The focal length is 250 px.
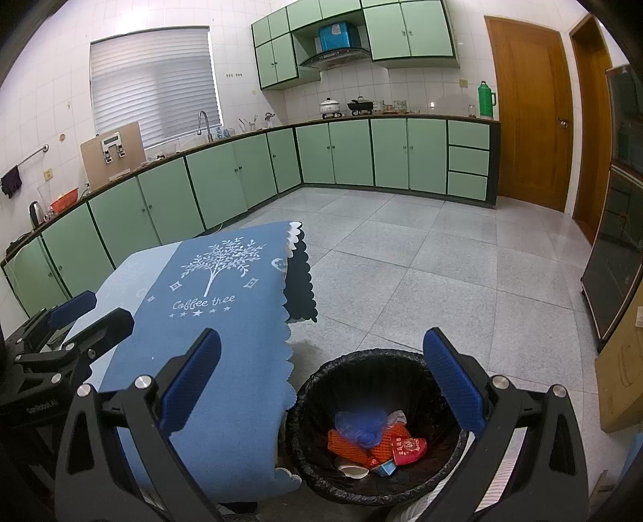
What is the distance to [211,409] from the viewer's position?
8.73 inches

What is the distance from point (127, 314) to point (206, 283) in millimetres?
348

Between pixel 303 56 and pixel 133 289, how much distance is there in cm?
295.2

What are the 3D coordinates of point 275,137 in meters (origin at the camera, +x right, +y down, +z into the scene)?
(-0.494, -1.314, 2.312)

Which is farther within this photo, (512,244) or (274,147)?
(274,147)

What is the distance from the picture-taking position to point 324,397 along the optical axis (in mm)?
484

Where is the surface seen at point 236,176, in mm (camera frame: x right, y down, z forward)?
(-793, -789, 2066)

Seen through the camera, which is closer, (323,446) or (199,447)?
(199,447)

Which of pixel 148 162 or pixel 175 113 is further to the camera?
pixel 175 113

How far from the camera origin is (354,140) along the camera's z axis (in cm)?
218.3

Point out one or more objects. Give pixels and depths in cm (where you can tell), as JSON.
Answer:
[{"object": "trash bin", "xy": [377, 425], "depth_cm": 49.8}, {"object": "grey tiled floor", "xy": [442, 281], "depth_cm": 110.8}, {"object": "blue tablecloth", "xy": [225, 321], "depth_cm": 34.5}, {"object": "wooden door", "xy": [530, 112]}, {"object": "red packet", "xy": [408, 446], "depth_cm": 42.6}]

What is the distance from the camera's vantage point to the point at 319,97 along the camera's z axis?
2576mm

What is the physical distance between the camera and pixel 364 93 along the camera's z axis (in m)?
2.27

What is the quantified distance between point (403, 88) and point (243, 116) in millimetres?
1836

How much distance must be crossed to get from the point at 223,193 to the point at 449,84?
2450mm

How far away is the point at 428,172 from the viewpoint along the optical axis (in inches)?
76.19

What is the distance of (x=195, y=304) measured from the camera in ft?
1.28

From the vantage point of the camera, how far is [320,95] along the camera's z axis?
255.6 centimetres
